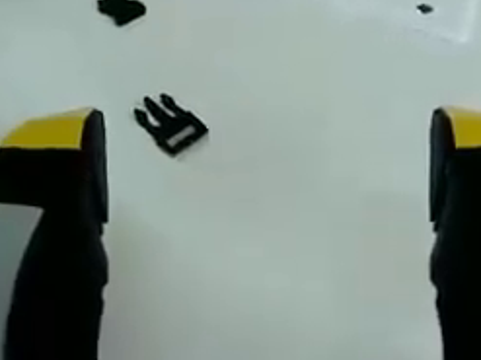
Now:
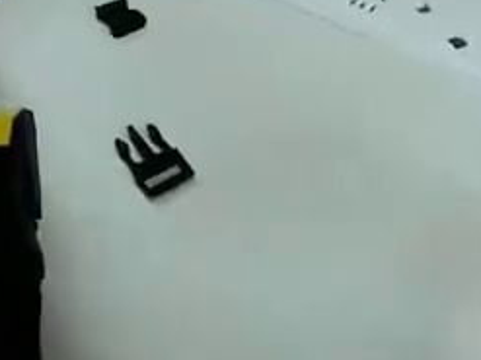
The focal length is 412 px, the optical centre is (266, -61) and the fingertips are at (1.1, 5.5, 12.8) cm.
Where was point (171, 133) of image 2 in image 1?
[182, 100]
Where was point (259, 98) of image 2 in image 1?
[257, 65]
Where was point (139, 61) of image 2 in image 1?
[144, 43]
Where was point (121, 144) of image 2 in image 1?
[139, 113]
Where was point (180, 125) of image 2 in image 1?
[189, 93]
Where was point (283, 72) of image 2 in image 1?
[274, 43]
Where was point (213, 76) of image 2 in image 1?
[213, 51]
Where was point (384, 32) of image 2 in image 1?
[360, 5]
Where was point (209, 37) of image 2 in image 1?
[204, 19]
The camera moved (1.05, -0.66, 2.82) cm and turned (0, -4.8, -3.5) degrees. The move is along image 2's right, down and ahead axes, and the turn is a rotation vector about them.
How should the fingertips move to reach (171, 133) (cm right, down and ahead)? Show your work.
Same point in image 1: (182, 100)
Lens distortion: too large to triangulate
Estimated depth ≈ 15.1 cm
Right of the camera ≈ -3.9 cm
Down from the camera ≈ 7.9 cm
Offset = (right, down, depth) - fingertips = (-3.9, 7.9, 15.1) - (1.1, 5.5, 12.8) = (-5.0, 2.4, 2.3) cm
Is that point where the fingertips would close? no
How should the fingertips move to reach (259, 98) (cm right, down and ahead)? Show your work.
Same point in image 1: (257, 65)
Lens distortion: too large to triangulate
Estimated depth ≈ 17.2 cm
Right of the camera ≈ -0.3 cm
Down from the camera ≈ 7.0 cm
Offset = (right, down, depth) - fingertips = (-0.3, 7.0, 17.2) - (1.1, 5.5, 12.8) = (-1.4, 1.5, 4.4) cm
Is that point where the fingertips would close? no
